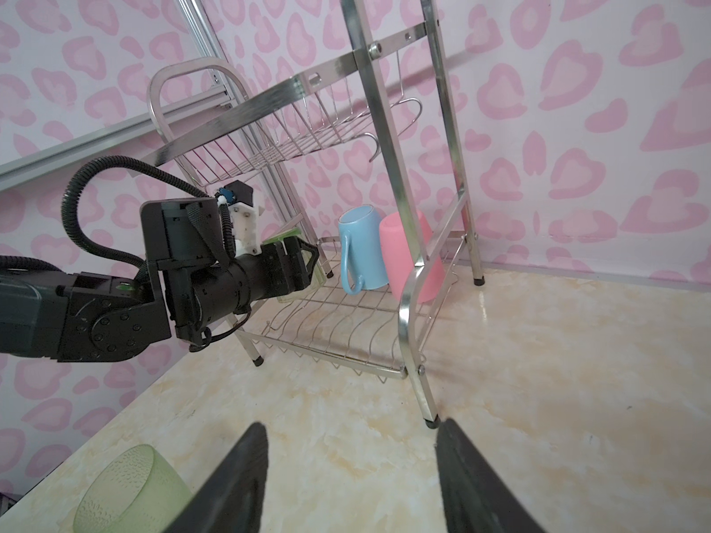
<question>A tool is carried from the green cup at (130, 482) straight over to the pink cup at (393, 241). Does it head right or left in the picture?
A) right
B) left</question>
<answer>A) right</answer>
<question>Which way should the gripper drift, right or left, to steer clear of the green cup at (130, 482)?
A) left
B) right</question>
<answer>B) right</answer>
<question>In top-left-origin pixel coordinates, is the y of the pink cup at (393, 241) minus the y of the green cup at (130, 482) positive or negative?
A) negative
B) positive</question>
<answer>A) negative</answer>
